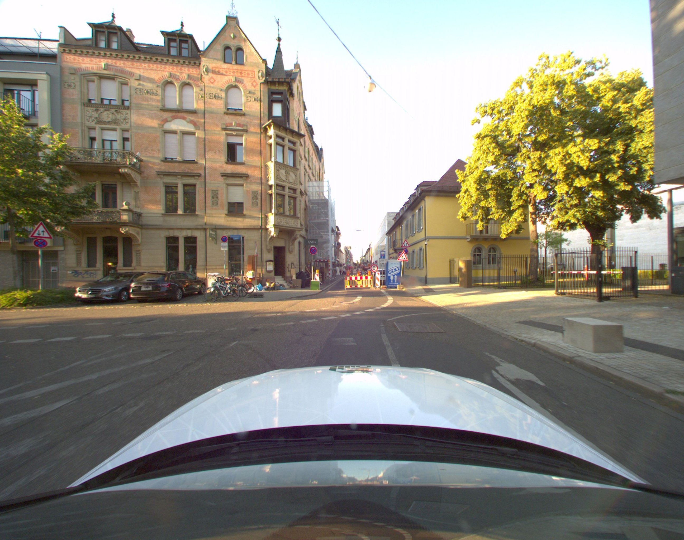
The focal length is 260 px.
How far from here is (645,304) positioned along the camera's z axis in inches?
359

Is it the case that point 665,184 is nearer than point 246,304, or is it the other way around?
point 665,184

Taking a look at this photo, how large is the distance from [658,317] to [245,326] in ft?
36.8

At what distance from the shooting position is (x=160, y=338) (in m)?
5.84

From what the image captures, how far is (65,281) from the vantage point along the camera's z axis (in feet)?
56.3

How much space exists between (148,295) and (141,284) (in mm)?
659

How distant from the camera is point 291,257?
2066 cm

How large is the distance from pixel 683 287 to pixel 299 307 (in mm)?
15732

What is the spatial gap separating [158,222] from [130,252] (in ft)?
9.38

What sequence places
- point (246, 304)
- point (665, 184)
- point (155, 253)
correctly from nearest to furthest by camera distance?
point (665, 184)
point (246, 304)
point (155, 253)

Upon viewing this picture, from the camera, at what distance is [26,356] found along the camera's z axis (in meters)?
4.82

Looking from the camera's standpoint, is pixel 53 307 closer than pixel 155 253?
Yes

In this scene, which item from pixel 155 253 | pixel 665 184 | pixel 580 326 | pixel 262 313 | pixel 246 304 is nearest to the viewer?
pixel 580 326

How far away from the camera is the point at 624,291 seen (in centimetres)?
1215

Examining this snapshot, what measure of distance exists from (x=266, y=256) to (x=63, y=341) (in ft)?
43.9

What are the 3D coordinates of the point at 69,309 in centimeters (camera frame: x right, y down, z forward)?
(-1199, 174, 1108)

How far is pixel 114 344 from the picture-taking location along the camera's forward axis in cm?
541

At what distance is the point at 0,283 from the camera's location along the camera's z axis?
54.7ft

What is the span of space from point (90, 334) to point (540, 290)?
19.4 meters

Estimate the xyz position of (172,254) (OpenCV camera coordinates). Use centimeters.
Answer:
(-1436, -117, 2106)

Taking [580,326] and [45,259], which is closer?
[580,326]

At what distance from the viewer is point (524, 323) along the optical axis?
23.5ft

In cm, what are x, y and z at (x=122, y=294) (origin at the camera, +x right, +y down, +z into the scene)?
(-1097, 126, 1249)
